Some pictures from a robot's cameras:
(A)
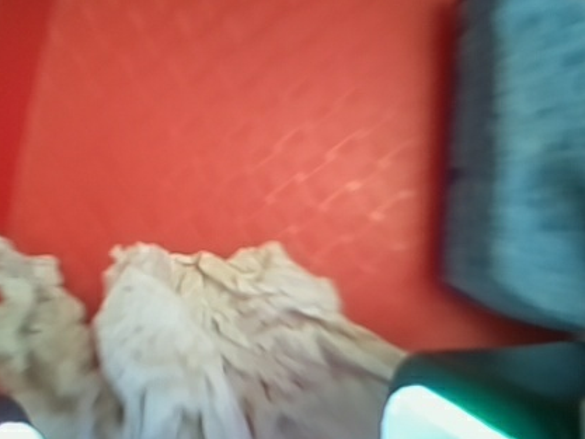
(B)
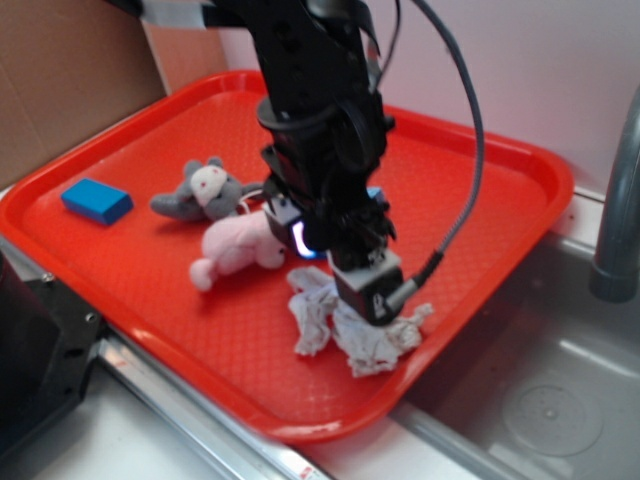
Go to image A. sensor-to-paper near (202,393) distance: 9 centimeters.
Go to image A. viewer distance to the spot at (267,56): 11 centimeters.
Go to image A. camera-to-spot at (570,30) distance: 10 centimeters.
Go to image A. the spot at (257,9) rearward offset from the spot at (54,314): 2 centimeters.
